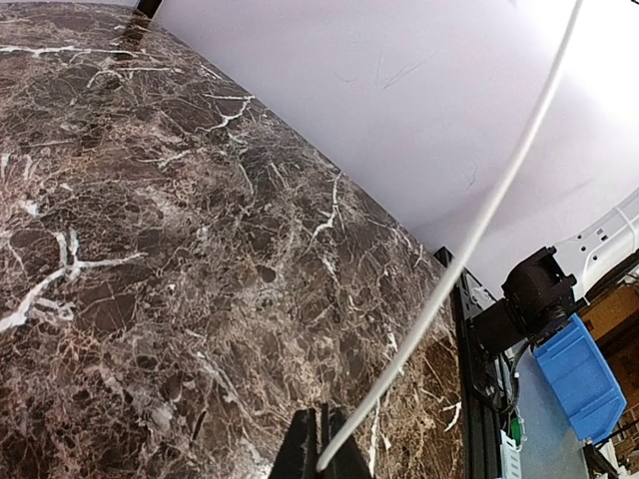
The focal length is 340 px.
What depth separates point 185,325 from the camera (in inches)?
7.06

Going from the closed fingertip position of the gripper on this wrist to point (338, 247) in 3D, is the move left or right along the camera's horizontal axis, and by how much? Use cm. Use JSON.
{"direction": "right", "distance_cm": 2.5}

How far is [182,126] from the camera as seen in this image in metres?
0.31

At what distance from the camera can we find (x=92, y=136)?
21.7cm

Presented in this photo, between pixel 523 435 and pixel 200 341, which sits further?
pixel 523 435

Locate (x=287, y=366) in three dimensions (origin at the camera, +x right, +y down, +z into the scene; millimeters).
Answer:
(-16, 79, 207)

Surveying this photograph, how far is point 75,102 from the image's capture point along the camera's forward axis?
224mm

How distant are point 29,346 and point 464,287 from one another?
1.876 ft

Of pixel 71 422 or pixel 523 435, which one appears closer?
pixel 71 422

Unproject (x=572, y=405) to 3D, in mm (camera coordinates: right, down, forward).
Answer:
(474, 299, 445)

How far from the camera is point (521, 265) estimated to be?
0.35 m

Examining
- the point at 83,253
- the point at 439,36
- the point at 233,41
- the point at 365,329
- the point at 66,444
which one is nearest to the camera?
the point at 66,444

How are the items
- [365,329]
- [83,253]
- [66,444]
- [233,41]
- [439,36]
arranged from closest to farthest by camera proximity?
1. [66,444]
2. [83,253]
3. [365,329]
4. [439,36]
5. [233,41]

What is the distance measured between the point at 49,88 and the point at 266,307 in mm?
260

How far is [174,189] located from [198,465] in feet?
0.62

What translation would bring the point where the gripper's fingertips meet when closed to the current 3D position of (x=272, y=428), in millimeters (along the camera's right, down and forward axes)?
(-24, 50, 77)

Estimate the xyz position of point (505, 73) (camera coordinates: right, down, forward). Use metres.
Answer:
(0.304, -0.263, 0.433)

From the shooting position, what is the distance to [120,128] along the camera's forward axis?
0.798ft

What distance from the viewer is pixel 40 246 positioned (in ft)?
0.47

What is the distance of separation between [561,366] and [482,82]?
513 millimetres

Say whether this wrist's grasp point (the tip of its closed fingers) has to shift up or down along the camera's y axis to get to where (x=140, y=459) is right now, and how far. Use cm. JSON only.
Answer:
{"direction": "down", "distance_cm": 4.2}

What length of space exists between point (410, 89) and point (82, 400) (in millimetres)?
546

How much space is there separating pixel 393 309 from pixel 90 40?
1.504 ft

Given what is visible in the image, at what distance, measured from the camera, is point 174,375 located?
15.5 cm

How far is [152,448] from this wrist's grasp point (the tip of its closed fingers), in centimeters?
8.9

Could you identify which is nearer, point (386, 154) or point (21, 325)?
point (21, 325)

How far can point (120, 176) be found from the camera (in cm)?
21.4
